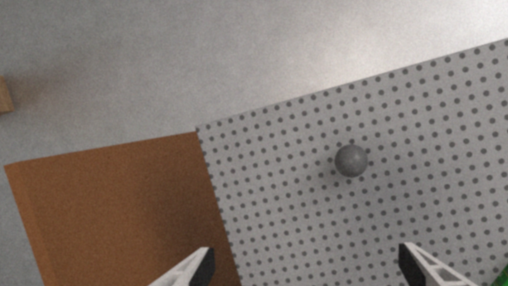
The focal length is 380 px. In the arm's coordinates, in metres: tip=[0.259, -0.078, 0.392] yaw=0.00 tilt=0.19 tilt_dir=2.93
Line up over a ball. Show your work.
Ball: at (350, 161)
Spot straight below the gripper: (351, 149)
Offset right in the picture ≈ -0.001 m
Offset up in the picture ≈ -0.013 m
Picture right, in the arm's axes = (cos(yaw), sin(yaw)) = (cos(0.00), sin(0.00)) = (1.000, 0.000)
Picture up, in the arm's axes = (-sin(yaw), cos(yaw)) = (0.000, 1.000)
Move = offset right × picture right + offset up × picture up = -0.001 × (1.000, 0.000) + (-0.013) × (0.000, 1.000) = (-0.001, -0.013) m
Goal = tip + move = (0.259, -0.078) + (-0.001, -0.013) = (0.258, -0.091) m
Distance to move = √((-0.001)² + (-0.013)²) = 0.013 m
Lined up to begin with (within 0.02 m)? 0.013 < 0.02, so yes
